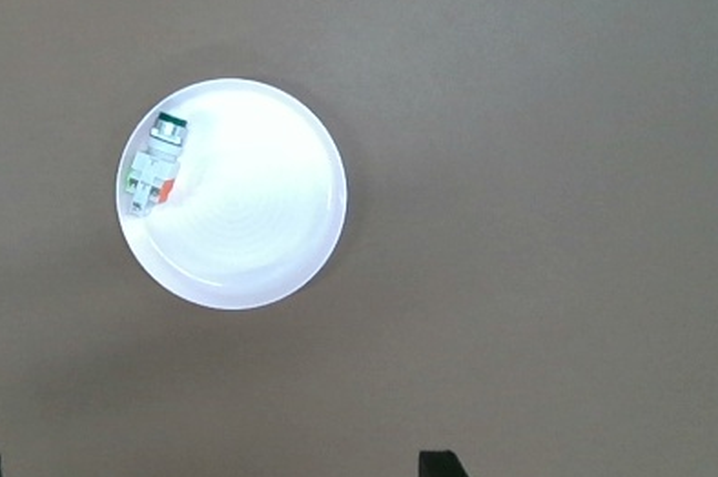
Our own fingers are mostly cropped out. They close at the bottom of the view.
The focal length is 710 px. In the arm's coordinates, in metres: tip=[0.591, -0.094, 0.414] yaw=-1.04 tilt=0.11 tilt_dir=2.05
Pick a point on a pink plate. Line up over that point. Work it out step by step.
Pink plate: pixel (281, 226)
Where the gripper would land: (293, 228)
Gap right in the image ≈ -0.010 m
Gap up in the image ≈ 0.001 m
Image right, in the arm's axes = (cos(yaw), sin(yaw)) = (cos(-1.04), sin(-1.04)) = (0.506, -0.862)
Image up, in the arm's axes = (-sin(yaw), cos(yaw)) = (0.862, 0.506)
Move = gap right × image right + gap up × image up = -0.010 × (0.506, -0.862) + 0.001 × (0.862, 0.506) = (-0.004, 0.009) m
New position = tip + move = (0.591, -0.094) + (-0.004, 0.009) = (0.587, -0.085) m
Distance to move = √((-0.004)² + 0.009²) = 0.010 m
Lined up before moving (within 0.02 m)? 0.010 < 0.02, so yes
